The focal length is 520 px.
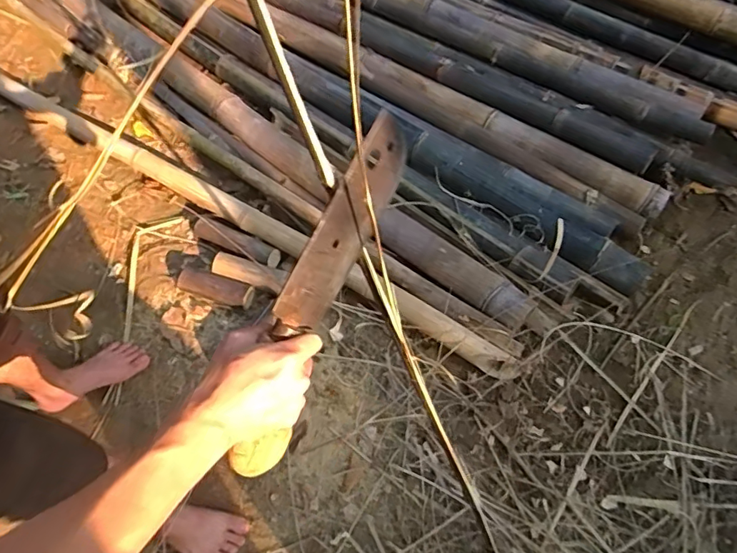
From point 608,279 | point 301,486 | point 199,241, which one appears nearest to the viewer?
point 301,486

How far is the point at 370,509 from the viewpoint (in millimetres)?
1110

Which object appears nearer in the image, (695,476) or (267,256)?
(695,476)

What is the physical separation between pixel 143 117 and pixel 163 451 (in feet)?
5.066

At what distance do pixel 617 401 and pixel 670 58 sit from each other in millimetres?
1246

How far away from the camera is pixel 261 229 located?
1.411m

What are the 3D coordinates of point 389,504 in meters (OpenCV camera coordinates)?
(0.045, 0.485, 1.111)

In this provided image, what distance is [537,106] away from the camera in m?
1.564

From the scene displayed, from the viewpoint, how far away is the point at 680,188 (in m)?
1.521

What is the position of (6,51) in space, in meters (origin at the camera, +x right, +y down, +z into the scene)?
(-1.334, -0.827, 1.923)

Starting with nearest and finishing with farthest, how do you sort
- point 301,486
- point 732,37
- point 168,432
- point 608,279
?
1. point 168,432
2. point 301,486
3. point 608,279
4. point 732,37

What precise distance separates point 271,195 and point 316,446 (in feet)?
2.314

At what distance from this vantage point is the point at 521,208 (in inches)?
53.45

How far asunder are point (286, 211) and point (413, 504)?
2.716 ft

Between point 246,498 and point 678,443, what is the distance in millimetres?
933

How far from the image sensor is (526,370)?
1222 mm

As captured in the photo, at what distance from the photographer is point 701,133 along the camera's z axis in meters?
1.519

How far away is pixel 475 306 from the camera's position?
49.71 inches

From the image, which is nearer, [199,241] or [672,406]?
[672,406]

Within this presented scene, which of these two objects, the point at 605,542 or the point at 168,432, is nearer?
the point at 168,432

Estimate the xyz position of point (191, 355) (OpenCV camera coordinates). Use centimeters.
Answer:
(-44.1, 19.6, 129.8)

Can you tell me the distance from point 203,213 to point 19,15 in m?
1.337

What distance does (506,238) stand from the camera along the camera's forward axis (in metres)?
1.343
